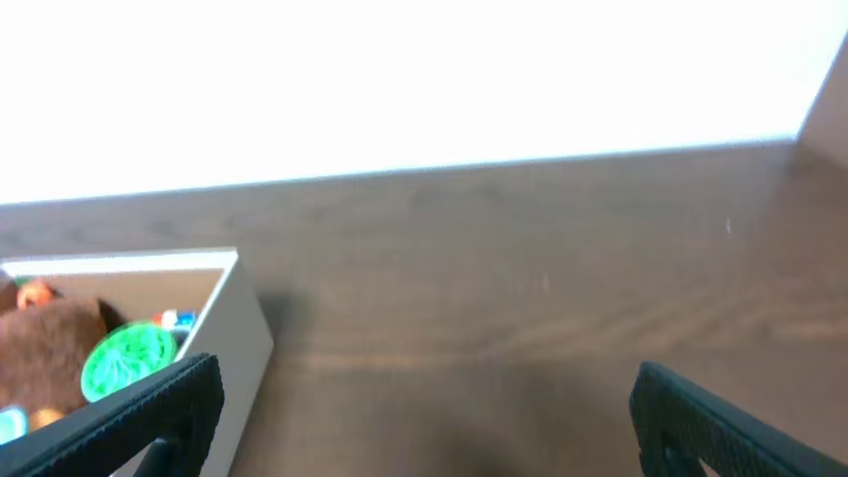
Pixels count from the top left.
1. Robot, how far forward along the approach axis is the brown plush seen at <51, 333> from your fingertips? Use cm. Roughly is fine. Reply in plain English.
The axial distance from the jaws to the brown plush seen at <51, 333> is 15 centimeters.
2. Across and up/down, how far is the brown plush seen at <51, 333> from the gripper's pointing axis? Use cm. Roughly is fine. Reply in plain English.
In the gripper frame, pointing the fingers straight at the brown plush seen at <51, 333> calls for a shift of 24 centimeters to the left and 10 centimeters down.
